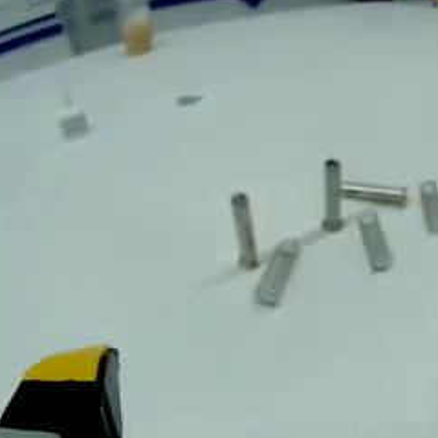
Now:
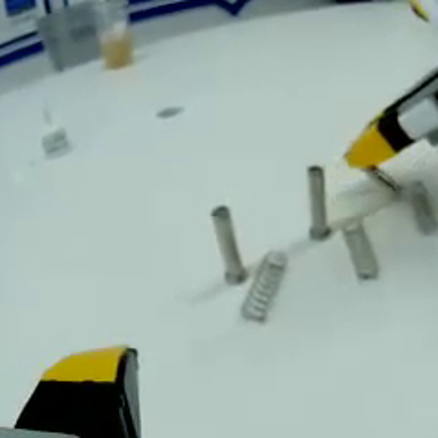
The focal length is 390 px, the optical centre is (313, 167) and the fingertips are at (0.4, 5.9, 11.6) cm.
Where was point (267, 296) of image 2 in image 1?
[279, 283]
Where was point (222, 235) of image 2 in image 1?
[239, 221]
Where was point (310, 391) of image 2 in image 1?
[318, 375]
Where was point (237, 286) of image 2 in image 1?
[250, 272]
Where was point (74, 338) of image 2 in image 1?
[83, 318]
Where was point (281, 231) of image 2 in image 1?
[296, 221]
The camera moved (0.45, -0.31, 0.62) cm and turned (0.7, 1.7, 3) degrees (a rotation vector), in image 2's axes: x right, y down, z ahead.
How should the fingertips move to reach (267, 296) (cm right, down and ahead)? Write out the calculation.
Same point in image 1: (279, 283)
Lens distortion: small
With the camera's turn undone = (279, 283) rotated by (-0.7, -1.7, -3) degrees = (273, 290)
Disparity in x = 273 - 267 = 6 px, too small to triangulate
Depth: about 24.3 cm
Right of the camera: about -3.0 cm
Down from the camera: about 8.4 cm
From the fingertips = (right, down, depth) - fingertips = (-3.0, 8.4, 24.3) - (0.4, 5.9, 11.6) = (-3.4, 2.5, 12.7) cm
Between the fingers? no
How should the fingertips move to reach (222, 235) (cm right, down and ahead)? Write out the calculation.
Same point in image 1: (239, 221)
Lens distortion: small
With the camera's turn undone = (239, 221) rotated by (-0.7, -1.7, -3) degrees = (230, 230)
Disparity in x = 230 - 222 = 8 px, too small to triangulate
Depth: about 23.6 cm
Right of the camera: about -5.7 cm
Down from the camera: about 4.2 cm
From the fingertips = (right, down, depth) - fingertips = (-5.7, 4.2, 23.6) - (0.4, 5.9, 11.6) = (-6.1, -1.7, 12.0) cm
Between the fingers? no
